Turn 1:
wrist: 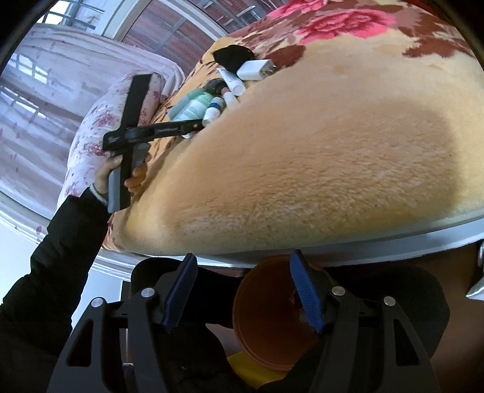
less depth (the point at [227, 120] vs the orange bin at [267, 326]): the point at [227, 120]
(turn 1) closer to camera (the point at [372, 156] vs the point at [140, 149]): the point at [372, 156]
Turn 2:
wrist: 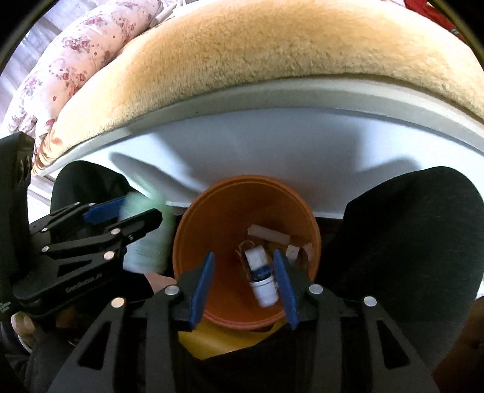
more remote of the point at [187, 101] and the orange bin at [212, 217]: the orange bin at [212, 217]
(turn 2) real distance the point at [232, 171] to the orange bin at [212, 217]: 10.1 cm
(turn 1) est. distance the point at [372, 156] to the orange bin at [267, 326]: 45.2 cm
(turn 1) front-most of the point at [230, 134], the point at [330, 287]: the point at [330, 287]
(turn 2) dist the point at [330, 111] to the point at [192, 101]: 11.9 cm
